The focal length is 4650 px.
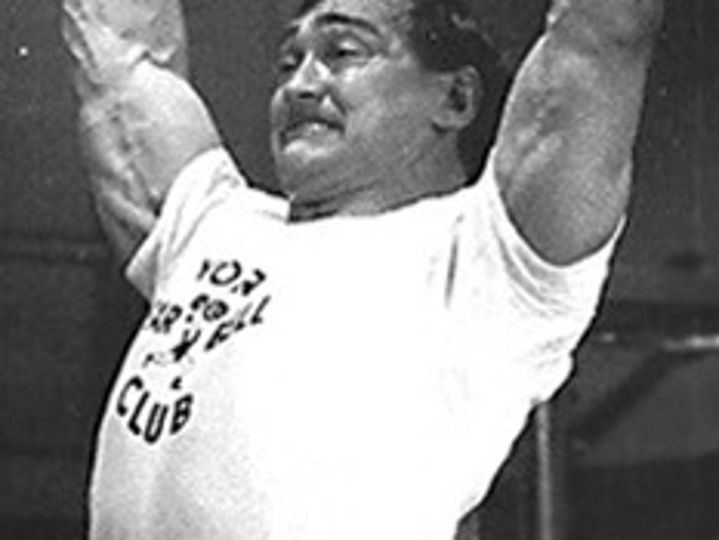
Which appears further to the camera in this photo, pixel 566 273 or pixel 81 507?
pixel 81 507

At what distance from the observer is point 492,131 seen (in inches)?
166

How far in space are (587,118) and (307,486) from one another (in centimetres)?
41

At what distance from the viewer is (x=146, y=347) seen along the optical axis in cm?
421

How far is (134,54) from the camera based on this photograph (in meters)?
4.40

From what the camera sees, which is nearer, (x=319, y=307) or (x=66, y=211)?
(x=319, y=307)

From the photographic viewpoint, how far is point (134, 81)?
439cm

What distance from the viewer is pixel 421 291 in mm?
4044

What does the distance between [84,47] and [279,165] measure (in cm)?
31

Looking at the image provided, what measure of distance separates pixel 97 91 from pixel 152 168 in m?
0.09

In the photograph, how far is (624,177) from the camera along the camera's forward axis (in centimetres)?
397

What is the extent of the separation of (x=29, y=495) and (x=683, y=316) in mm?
771

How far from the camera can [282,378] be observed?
4040 millimetres

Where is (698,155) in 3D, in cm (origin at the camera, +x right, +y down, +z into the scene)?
(32, -11, 442)

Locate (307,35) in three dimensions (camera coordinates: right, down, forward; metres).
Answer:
(-0.05, -0.21, 4.21)

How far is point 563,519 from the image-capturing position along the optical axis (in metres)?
4.48

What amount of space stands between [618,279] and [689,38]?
241 millimetres

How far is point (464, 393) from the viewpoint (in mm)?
4043

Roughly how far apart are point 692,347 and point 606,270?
33 cm

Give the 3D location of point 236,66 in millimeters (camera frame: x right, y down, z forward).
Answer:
(-118, -194, 4442)
